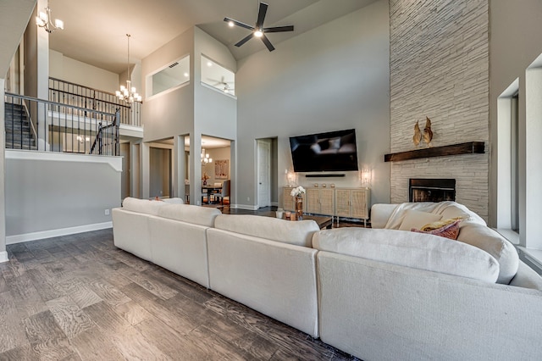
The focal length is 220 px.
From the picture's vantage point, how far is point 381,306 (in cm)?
119

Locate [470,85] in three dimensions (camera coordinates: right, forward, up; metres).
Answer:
(3.10, 3.42, 1.48)

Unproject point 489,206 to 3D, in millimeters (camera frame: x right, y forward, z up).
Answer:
(3095, 3117, -367)

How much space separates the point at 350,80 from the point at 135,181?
27.2ft

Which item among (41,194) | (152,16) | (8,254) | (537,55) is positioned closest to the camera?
(537,55)

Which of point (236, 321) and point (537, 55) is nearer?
point (236, 321)

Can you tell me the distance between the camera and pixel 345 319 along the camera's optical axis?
1319 mm

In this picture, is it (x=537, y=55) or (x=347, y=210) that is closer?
(x=537, y=55)

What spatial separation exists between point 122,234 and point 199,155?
3540 millimetres

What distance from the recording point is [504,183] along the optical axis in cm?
288

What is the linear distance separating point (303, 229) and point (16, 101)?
9.01 meters

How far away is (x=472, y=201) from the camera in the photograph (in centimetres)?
338

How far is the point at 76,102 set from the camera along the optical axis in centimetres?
811

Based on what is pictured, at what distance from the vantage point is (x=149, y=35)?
6.84 m

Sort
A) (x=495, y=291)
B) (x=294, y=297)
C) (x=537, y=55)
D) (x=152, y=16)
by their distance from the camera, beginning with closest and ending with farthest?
(x=495, y=291) → (x=294, y=297) → (x=537, y=55) → (x=152, y=16)

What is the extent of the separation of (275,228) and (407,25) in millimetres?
5349

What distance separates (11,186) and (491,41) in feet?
25.7

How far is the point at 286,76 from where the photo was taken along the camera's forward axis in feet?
22.0

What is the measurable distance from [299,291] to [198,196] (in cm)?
538

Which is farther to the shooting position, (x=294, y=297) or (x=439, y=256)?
(x=294, y=297)

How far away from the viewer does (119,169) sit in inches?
199

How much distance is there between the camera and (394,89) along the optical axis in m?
4.93

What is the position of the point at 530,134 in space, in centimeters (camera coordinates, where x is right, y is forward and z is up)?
(268, 227, 48)
